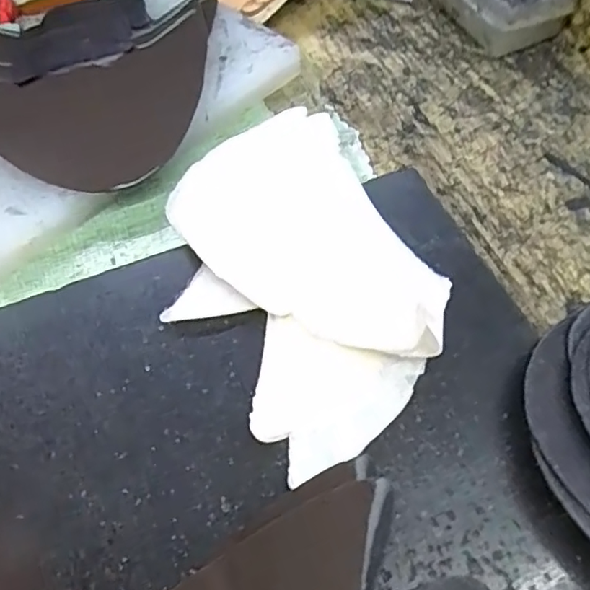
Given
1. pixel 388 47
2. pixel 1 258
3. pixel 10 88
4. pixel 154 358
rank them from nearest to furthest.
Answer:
pixel 154 358 → pixel 1 258 → pixel 10 88 → pixel 388 47

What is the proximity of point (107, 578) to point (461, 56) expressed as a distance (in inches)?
17.32

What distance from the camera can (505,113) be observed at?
42.0 cm

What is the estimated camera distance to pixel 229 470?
269 millimetres

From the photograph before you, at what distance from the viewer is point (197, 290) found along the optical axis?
31.7cm

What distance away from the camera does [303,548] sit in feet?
0.778

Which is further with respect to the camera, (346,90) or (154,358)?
(346,90)

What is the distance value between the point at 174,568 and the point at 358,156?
11.50 inches

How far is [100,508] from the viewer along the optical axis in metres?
0.262

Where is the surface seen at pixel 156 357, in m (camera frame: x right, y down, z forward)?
(-0.075, 0.034, 0.301)

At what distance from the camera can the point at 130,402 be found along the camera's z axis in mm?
292

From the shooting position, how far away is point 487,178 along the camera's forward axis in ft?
1.281

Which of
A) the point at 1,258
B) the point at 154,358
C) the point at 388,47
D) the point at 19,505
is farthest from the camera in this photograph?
the point at 388,47

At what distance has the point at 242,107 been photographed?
1.413ft

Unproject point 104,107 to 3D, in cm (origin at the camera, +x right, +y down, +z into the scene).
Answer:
(-15.2, -15.0, 44.3)

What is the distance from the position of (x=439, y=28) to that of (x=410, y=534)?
408mm

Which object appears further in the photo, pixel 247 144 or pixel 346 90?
pixel 346 90

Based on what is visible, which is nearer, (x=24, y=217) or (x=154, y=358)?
(x=154, y=358)

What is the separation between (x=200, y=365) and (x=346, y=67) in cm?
29.1

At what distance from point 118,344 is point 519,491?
0.216 metres

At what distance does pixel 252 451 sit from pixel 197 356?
0.204 ft

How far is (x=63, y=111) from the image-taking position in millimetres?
433

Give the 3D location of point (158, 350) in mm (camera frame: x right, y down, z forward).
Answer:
(-75, 30, 303)
